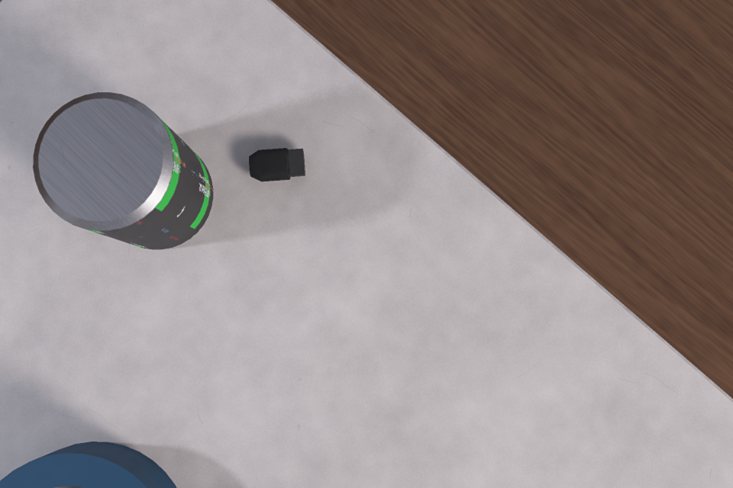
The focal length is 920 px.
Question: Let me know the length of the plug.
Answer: I'd guess 3.2 cm.

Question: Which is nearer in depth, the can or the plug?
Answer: The can is closest.

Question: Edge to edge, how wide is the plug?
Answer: It measures about 1.8 cm.

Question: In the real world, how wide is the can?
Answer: 6.4 cm, roughly.

